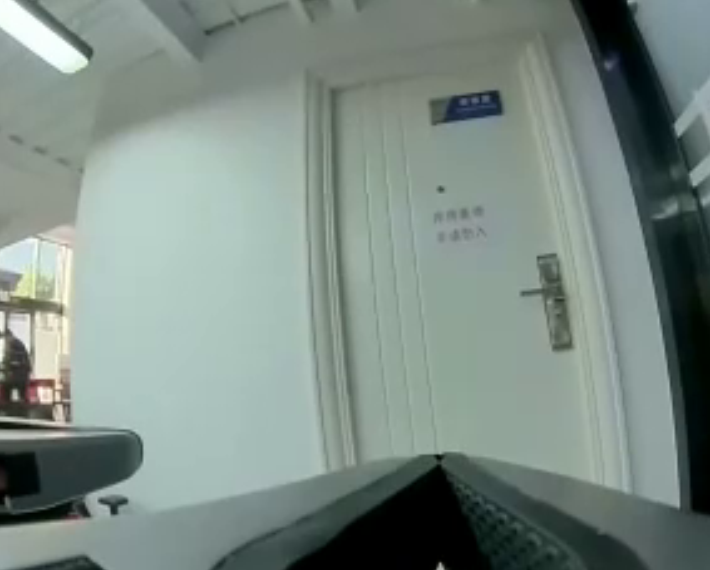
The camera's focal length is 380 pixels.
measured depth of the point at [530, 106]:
1.26 meters
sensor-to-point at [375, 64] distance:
1.49 meters
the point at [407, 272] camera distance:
1.34 meters
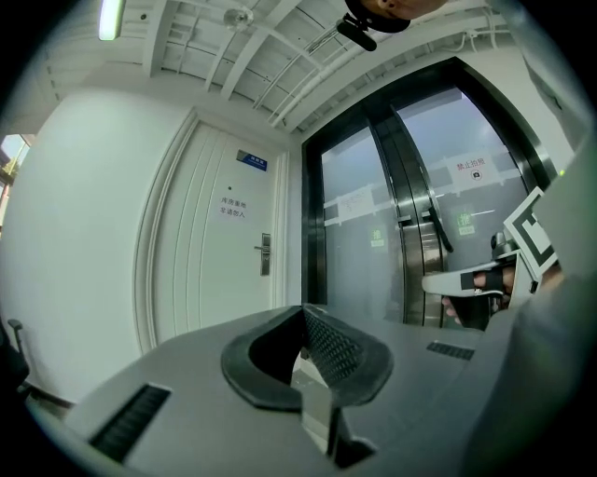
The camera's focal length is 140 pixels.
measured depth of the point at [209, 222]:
0.85 meters
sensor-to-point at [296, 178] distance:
1.40 meters
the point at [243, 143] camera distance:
1.09 meters
